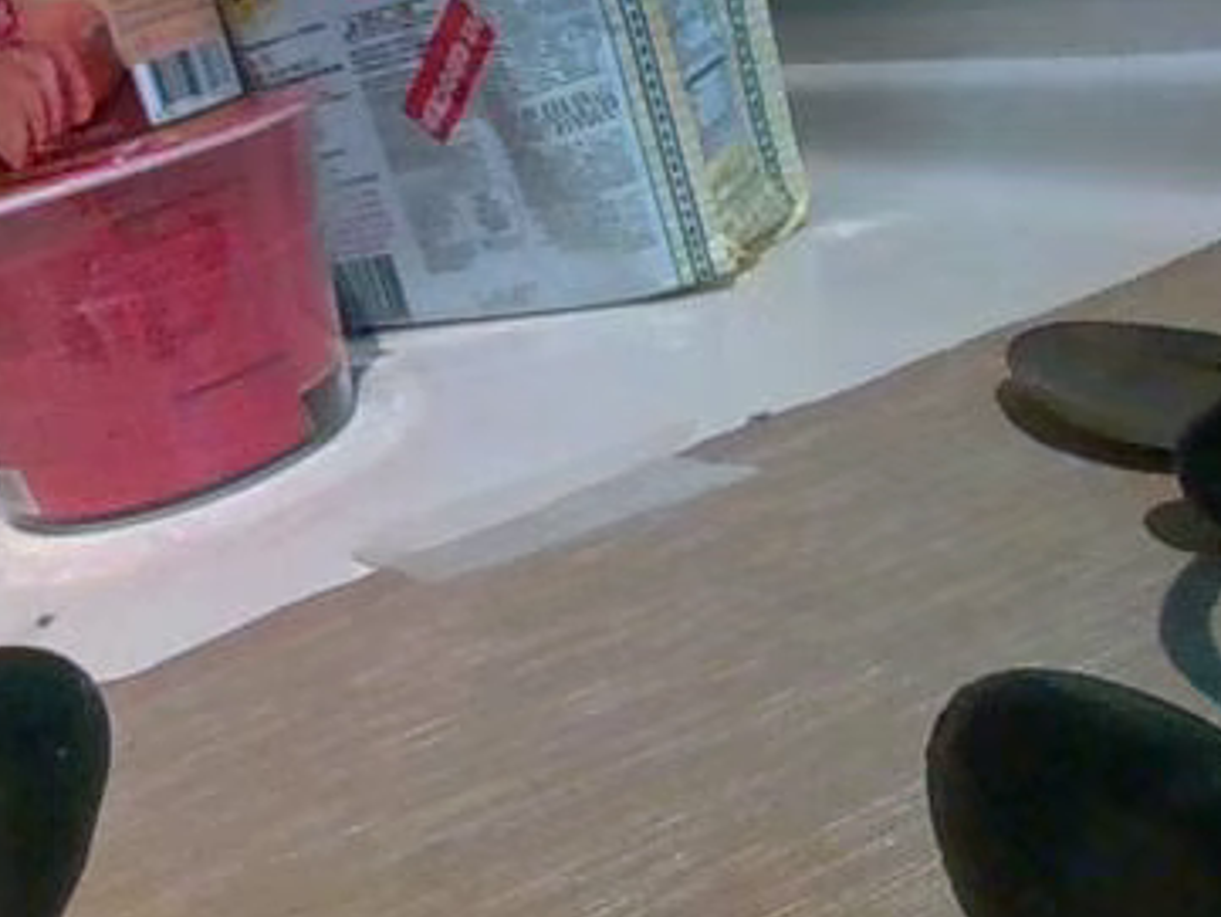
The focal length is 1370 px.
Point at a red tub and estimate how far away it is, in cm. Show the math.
Position in the image: (116, 319)
Opposite edges: (70, 170), (176, 498)
Span in pixels = √((176 - 70)² + (498 - 170)²) = 345 px
True span ≈ 8.3 cm
Distance from the camera = focal length · true span / span in pixels = 1370 · 8.3 / 345 = 33.0 cm
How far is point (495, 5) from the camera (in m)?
0.362
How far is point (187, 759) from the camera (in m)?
0.227
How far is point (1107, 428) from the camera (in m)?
0.236
